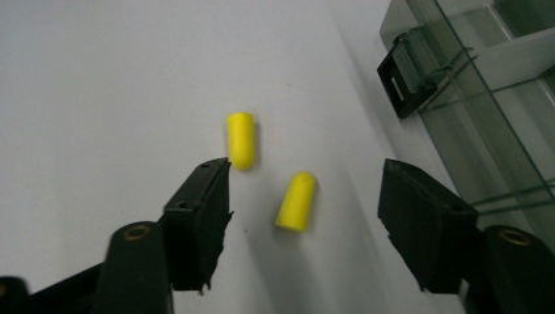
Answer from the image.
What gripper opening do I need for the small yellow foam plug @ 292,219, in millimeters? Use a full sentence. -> The width across the small yellow foam plug @ 292,219 works out to 11 mm.
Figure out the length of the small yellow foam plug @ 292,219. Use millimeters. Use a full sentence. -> At full length, the small yellow foam plug @ 292,219 measures close to 25 mm.
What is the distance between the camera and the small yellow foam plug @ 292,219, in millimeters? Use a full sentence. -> The small yellow foam plug @ 292,219 sits 111 mm from the camera.
